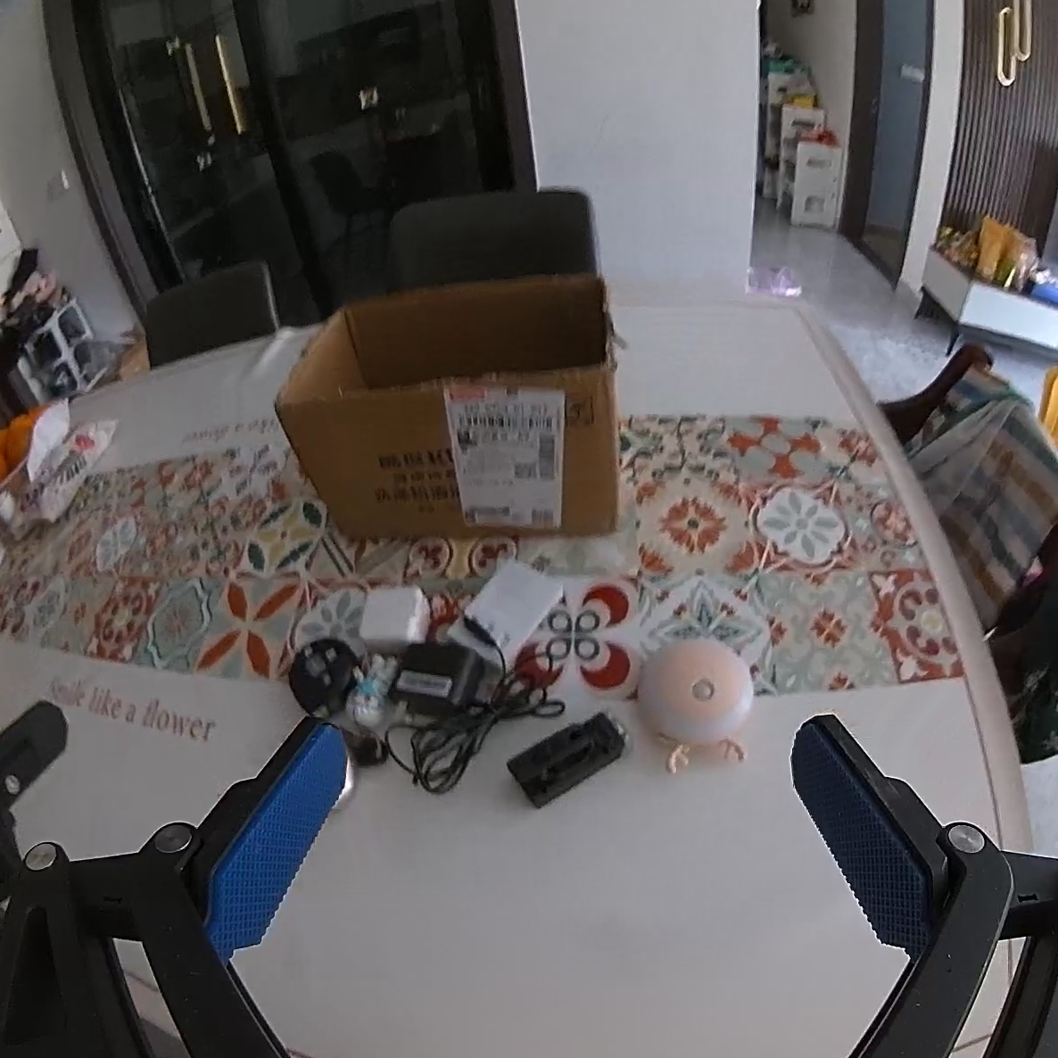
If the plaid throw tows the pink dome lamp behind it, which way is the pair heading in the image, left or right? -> Right.
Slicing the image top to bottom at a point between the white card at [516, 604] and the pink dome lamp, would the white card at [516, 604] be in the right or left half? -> Left.
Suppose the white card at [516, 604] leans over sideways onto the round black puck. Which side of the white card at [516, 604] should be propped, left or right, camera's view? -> Left.
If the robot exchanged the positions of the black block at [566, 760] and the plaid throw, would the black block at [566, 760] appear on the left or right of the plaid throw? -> Right.
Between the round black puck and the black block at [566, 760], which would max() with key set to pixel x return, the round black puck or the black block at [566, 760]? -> The black block.
